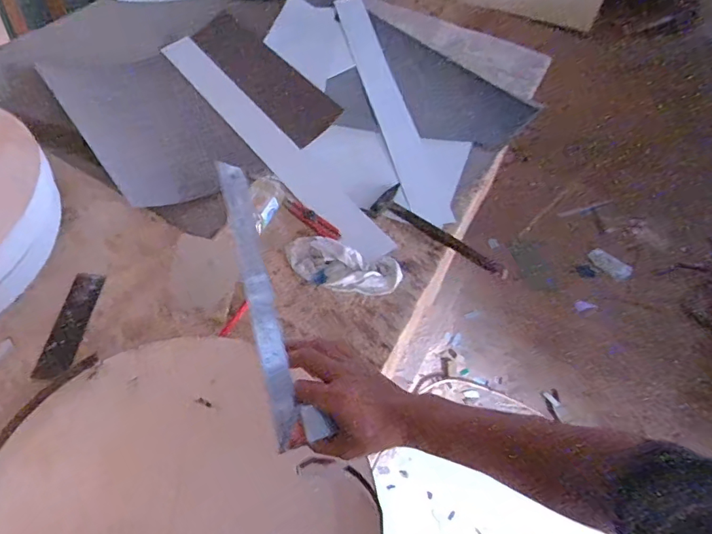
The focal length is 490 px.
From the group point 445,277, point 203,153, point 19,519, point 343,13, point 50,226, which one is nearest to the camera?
point 19,519

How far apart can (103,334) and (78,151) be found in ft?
1.328

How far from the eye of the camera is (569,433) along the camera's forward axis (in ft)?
1.522

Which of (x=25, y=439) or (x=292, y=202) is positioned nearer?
(x=25, y=439)

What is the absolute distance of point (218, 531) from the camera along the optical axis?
561mm

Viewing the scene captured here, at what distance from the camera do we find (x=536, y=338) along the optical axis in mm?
1533

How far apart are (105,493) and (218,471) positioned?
0.138 meters

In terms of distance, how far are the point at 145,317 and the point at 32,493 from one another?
0.967 feet

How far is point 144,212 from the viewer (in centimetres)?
90.5

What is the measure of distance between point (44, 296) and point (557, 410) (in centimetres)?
145.8

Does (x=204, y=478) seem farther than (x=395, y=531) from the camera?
No

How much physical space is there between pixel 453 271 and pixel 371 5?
0.822 meters

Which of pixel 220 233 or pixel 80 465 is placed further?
pixel 220 233

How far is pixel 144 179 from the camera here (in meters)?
0.930

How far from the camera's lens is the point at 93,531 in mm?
555

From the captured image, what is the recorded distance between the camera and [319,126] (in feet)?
3.745

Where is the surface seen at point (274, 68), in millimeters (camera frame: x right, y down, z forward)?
(-198, -480, 1162)

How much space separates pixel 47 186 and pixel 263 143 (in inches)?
19.05

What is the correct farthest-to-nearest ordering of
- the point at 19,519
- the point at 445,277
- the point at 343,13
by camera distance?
the point at 445,277
the point at 343,13
the point at 19,519

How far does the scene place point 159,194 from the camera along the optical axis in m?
0.920

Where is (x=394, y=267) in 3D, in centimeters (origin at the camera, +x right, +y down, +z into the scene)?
(6.5, 0.2, 84.4)

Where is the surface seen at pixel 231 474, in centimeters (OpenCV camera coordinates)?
(-15.6, 25.9, 59.7)

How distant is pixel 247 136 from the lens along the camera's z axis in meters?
1.135
